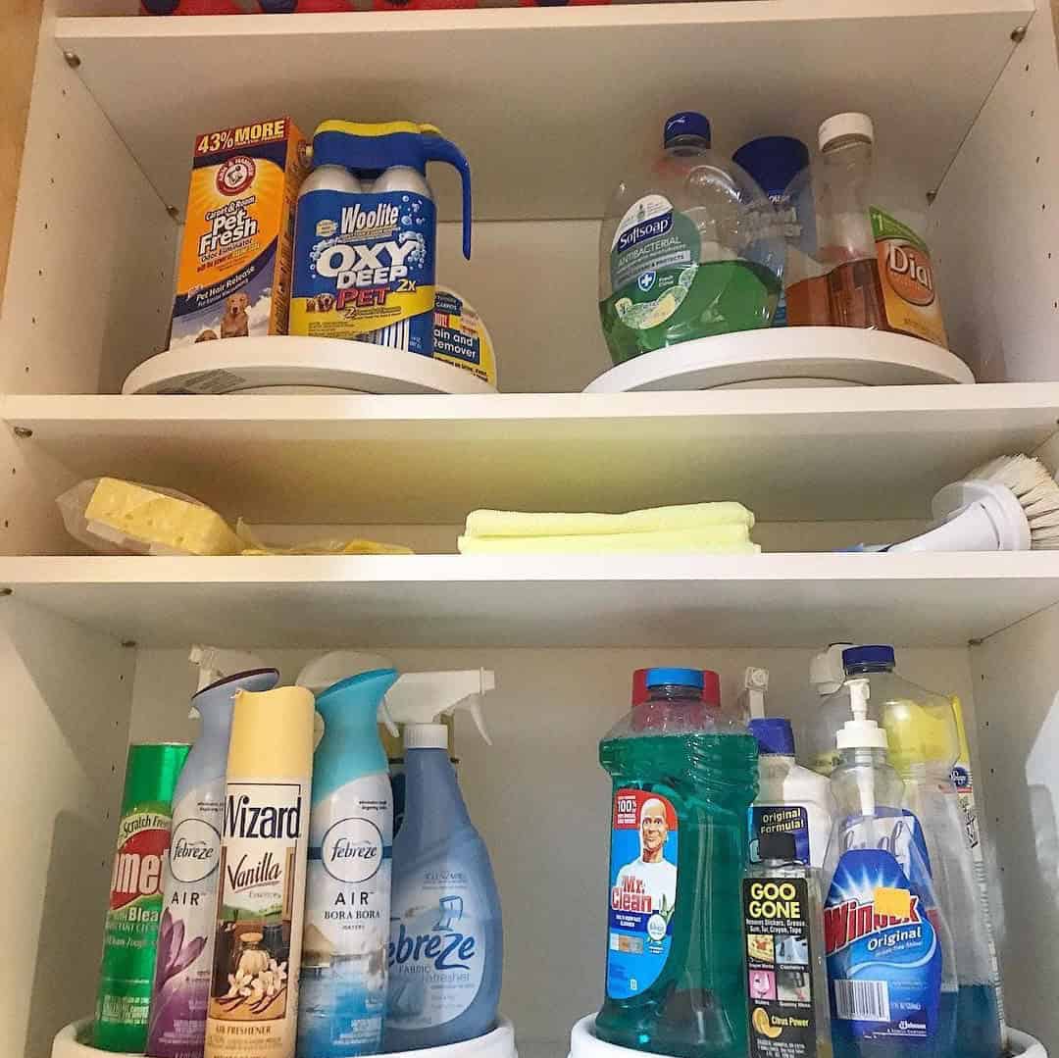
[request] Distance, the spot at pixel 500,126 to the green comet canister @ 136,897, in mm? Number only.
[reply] 701
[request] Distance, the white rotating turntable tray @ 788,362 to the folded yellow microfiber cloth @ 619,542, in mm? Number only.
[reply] 187
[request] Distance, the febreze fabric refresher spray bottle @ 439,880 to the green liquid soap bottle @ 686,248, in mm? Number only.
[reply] 526
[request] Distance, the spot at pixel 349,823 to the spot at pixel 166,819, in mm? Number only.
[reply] 150
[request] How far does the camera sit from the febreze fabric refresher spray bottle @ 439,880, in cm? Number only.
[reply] 114.4
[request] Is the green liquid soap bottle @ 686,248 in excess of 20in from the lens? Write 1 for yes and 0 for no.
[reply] 1
